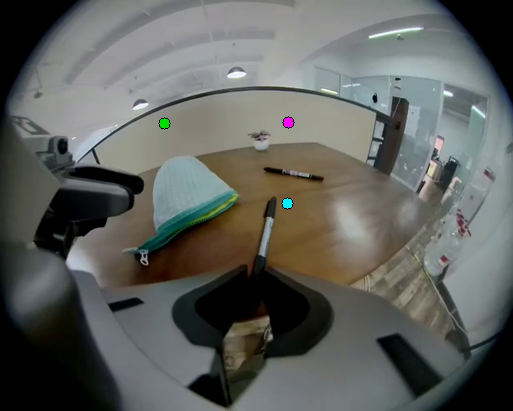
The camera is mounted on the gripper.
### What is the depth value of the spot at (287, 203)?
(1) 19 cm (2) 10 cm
(1) 19 cm

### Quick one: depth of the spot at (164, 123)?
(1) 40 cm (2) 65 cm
(1) 40 cm

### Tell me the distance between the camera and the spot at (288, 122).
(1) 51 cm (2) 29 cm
(1) 51 cm

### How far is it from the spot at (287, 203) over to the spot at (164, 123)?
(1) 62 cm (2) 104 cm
(1) 62 cm

